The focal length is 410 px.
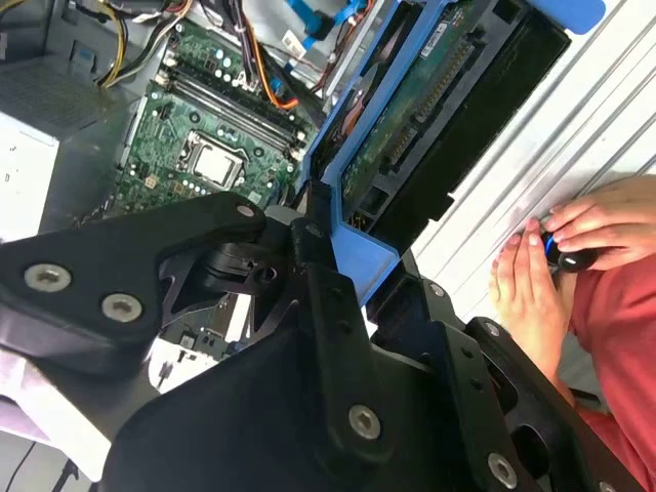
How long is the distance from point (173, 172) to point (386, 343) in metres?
0.403

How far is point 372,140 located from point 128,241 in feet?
0.304

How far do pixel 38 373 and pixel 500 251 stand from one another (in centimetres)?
54.2

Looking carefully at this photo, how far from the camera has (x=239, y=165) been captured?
0.451m

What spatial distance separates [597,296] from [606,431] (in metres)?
0.211

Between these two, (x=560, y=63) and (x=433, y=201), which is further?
(x=560, y=63)

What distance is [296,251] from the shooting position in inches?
4.34

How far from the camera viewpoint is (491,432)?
7.7 centimetres

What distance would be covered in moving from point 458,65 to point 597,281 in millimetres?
727

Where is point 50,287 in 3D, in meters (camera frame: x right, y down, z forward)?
(-0.045, 0.007, 0.065)

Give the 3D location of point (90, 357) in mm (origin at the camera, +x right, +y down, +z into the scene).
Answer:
(-38, 18, 64)

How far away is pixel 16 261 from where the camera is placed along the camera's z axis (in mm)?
66

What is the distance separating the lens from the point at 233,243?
0.107m

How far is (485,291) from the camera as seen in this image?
0.567 meters

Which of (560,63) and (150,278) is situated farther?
(560,63)

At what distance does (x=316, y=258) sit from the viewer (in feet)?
0.353

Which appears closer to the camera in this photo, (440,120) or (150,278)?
(150,278)

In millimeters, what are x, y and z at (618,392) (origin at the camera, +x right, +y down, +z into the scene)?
(447, 229, 615)

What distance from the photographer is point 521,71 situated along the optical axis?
111mm

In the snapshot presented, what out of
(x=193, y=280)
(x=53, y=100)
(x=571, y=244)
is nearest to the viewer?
(x=193, y=280)

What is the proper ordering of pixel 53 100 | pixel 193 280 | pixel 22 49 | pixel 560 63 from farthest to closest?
1. pixel 560 63
2. pixel 22 49
3. pixel 53 100
4. pixel 193 280

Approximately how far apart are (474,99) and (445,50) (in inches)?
0.69

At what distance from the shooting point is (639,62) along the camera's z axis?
1.352ft
